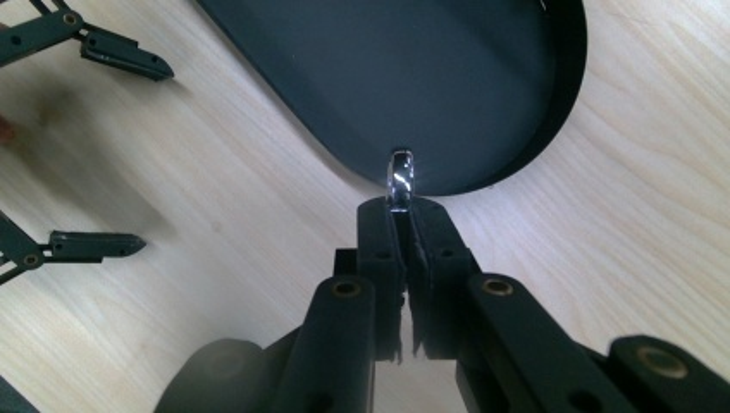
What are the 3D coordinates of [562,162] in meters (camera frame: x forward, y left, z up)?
(0.220, -0.118, 0.027)

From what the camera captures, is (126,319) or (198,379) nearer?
(198,379)

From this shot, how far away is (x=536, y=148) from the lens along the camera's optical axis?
195 mm

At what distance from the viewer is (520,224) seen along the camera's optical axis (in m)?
0.221

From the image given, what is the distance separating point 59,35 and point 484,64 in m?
0.214

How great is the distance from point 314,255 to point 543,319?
0.553 feet

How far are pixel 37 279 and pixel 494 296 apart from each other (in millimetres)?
264

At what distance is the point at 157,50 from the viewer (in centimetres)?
21.6

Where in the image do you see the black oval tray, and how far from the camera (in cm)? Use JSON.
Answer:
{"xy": [448, 78], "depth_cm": 21.7}

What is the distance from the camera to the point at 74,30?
17.3 centimetres

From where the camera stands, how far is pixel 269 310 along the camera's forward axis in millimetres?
220

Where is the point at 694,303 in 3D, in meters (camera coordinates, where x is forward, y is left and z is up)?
(0.224, -0.200, -0.058)

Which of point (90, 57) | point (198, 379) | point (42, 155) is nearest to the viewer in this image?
point (198, 379)

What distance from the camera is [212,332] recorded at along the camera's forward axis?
22.0 cm

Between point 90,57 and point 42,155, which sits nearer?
point 90,57

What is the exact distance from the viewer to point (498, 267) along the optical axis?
221 millimetres

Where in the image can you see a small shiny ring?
(400, 176)

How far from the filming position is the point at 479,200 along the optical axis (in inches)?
8.67

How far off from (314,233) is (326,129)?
6.1 cm
